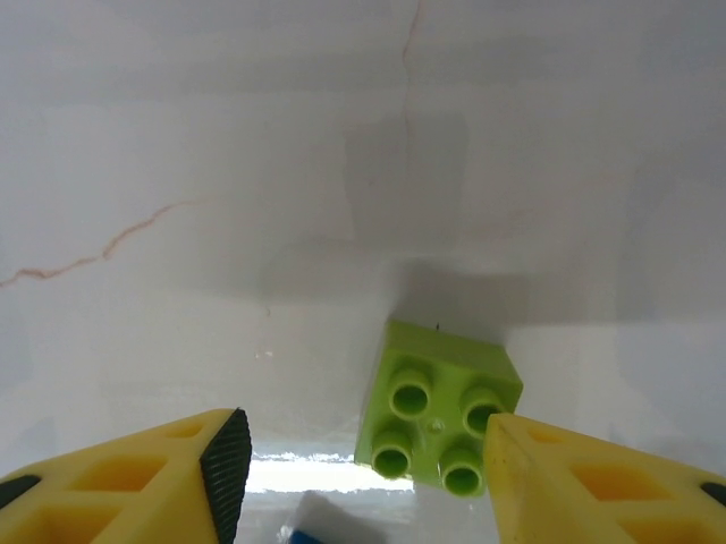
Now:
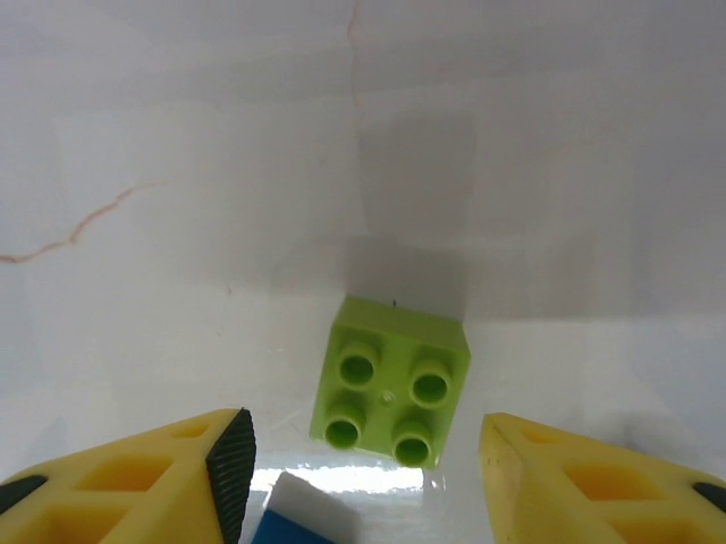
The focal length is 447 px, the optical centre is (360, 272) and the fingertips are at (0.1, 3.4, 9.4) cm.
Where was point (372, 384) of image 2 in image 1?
[425, 413]
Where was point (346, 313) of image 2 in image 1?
[396, 339]
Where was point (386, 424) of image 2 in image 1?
[435, 452]
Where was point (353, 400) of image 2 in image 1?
[403, 428]
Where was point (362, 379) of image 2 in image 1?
[415, 408]
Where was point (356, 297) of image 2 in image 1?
[401, 320]
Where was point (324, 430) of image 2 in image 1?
[373, 457]
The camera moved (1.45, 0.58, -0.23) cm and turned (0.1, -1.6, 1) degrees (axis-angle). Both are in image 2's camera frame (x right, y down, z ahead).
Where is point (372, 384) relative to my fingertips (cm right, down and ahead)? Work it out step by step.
Same point in image 1: (425, 413)
Lens distortion: small
Without the rotation = (425, 413) rotated by (-0.1, 1.6, -1) degrees = (440, 413)
Parallax in x = 440 - 372 = 68 px
Pixels from centre = 440 - 360 = 80 px
Depth = (focal length * move right - pixels from centre * move ahead) / parallax = (447 * 1.45 - 80 * (-0.23)) / 68 = (648.15 - (-18.4)) / 68 = 666.55 / 68 = 9.8 cm
Right of the camera = (x - centre x) * depth / focal length = (372 - 360) * 9.8 / 447 = 0.3 cm
Down from the camera = (y - centre y) * depth / focal length = (384 - 272) * 9.8 / 447 = 2.5 cm
Offset = (right, down, depth) - fingertips = (0.3, 2.5, 9.8) - (0.1, 3.4, 9.4) = (0.2, -0.9, 0.4) cm
Between the fingers? maybe
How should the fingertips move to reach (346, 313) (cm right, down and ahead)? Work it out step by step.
Same point in image 1: (396, 339)
Lens distortion: small
Without the rotation = (396, 339) rotated by (-0.1, 1.6, -1) degrees = (410, 339)
Parallax in x = 410 - 346 = 64 px
Pixels from centre = 410 - 360 = 50 px
Depth = (focal length * move right - pixels from centre * move ahead) / parallax = (447 * 1.45 - 50 * (-0.23)) / 64 = (648.15 - (-11.5)) / 64 = 659.65 / 64 = 10.3 cm
Right of the camera = (x - centre x) * depth / focal length = (346 - 360) * 10.3 / 447 = -0.3 cm
Down from the camera = (y - centre y) * depth / focal length = (313 - 272) * 10.3 / 447 = 0.9 cm
Offset = (right, down, depth) - fingertips = (-0.3, 0.9, 10.3) - (0.1, 3.4, 9.4) = (-0.4, -2.5, 0.9) cm
Between the fingers? no
